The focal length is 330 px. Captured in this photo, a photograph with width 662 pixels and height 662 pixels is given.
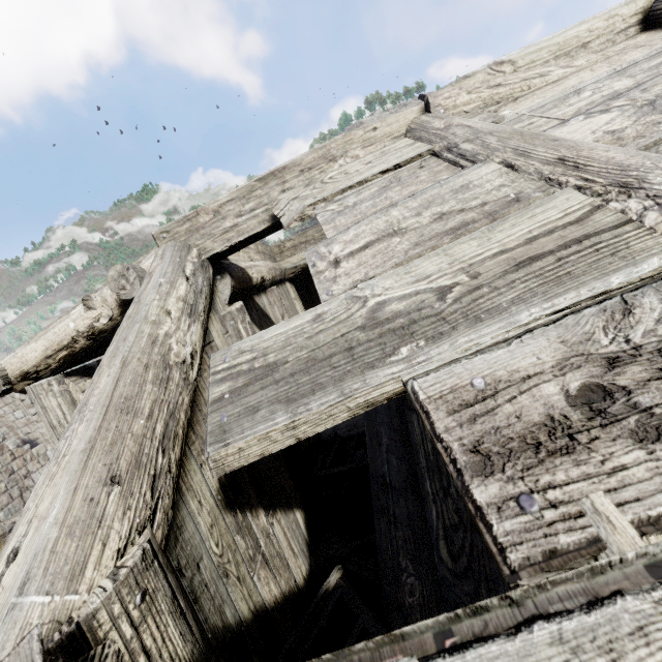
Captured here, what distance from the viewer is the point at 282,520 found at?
2.58 m

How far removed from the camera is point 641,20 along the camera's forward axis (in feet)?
8.62

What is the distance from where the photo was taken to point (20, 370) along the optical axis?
3428 mm

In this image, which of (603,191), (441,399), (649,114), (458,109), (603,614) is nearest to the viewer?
(603,614)

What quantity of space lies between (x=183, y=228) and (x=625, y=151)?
9.84ft

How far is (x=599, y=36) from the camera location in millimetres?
2645

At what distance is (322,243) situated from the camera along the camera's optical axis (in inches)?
78.0

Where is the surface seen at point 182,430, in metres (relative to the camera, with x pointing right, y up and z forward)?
(-0.75, -0.50, 1.67)

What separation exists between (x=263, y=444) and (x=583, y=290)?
1200mm

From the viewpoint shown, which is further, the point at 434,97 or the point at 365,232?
the point at 434,97

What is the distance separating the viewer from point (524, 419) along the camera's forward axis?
34.4 inches

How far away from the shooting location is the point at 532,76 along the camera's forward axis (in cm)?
259

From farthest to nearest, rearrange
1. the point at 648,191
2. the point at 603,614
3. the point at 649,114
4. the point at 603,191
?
the point at 649,114, the point at 603,191, the point at 648,191, the point at 603,614

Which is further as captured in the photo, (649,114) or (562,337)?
(649,114)

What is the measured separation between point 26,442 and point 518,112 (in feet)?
73.3

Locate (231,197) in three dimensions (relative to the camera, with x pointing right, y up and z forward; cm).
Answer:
(-88, 118, 291)

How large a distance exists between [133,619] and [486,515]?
1086mm

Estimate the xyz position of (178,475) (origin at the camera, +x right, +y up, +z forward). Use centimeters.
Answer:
(-71, -67, 155)

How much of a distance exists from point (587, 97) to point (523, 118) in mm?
359

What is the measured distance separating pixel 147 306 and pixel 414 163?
208 centimetres

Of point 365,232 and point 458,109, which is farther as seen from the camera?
point 458,109

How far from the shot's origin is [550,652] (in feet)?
1.85

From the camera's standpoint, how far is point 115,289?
10.1 ft
